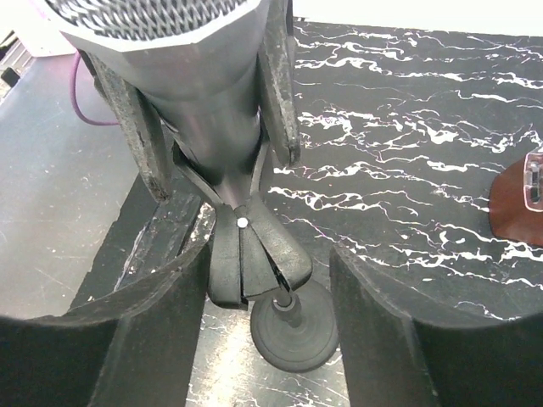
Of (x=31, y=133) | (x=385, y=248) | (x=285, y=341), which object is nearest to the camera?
(x=285, y=341)

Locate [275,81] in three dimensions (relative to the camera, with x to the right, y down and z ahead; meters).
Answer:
(0.001, -0.035, 0.092)

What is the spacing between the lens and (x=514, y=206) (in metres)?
0.383

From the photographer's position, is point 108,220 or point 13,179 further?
point 13,179

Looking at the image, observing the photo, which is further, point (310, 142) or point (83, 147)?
point (83, 147)

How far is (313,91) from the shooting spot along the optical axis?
564 mm

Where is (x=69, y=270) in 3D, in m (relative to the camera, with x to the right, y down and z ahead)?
(-0.293, 0.091, 0.477)

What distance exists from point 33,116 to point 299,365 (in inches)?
26.08

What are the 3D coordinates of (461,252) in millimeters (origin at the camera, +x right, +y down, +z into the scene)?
(237, 57, 413)

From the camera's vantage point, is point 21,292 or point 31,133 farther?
point 31,133

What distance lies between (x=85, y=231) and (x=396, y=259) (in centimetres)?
45.0

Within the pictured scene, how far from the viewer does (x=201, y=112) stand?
0.306 feet

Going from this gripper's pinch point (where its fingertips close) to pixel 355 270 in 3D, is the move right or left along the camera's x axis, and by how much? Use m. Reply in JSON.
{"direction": "right", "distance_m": 0.028}

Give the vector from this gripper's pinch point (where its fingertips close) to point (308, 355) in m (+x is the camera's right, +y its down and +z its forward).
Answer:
(0.044, 0.153, 0.235)

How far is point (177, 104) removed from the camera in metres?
0.089

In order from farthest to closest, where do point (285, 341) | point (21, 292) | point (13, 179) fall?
point (13, 179)
point (21, 292)
point (285, 341)

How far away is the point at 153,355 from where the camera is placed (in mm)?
78

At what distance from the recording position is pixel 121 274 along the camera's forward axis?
461mm

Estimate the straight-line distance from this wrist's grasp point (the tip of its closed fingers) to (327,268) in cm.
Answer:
29.3

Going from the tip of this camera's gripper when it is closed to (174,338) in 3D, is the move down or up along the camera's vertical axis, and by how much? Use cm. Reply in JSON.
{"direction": "down", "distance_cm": 1.8}

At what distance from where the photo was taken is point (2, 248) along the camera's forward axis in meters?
0.509

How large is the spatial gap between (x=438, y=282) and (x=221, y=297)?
14.07 inches

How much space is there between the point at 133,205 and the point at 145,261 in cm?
9.6

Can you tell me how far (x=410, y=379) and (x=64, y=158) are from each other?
0.653m

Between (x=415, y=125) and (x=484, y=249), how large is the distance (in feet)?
0.681

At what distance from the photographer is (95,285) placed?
0.460 meters

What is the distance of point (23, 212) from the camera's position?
0.536 meters
